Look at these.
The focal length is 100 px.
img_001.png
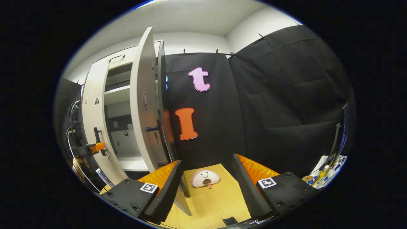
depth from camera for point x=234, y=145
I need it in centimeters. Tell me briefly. Maybe 101.0 centimeters.
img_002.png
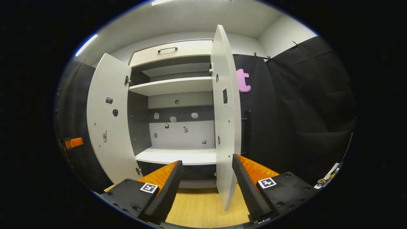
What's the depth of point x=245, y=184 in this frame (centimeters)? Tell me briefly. Estimated at 6.8 centimeters.
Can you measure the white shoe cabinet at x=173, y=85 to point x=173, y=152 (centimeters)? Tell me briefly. About 47.6 centimeters.
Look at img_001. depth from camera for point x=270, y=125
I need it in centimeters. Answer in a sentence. Its depth is about 76.0 centimeters.
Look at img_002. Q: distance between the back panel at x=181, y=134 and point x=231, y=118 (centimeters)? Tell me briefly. 59.8 centimeters
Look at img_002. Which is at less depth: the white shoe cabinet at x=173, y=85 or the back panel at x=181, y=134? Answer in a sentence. The white shoe cabinet is closest.
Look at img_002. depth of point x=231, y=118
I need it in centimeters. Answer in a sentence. It's 21.0 centimeters away.
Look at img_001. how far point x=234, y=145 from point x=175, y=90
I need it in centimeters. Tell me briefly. Looks like 86.0 centimeters.
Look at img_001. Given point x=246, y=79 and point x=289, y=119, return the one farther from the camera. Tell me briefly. point x=246, y=79
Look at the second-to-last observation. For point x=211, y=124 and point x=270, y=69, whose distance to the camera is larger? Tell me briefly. Probably point x=211, y=124.
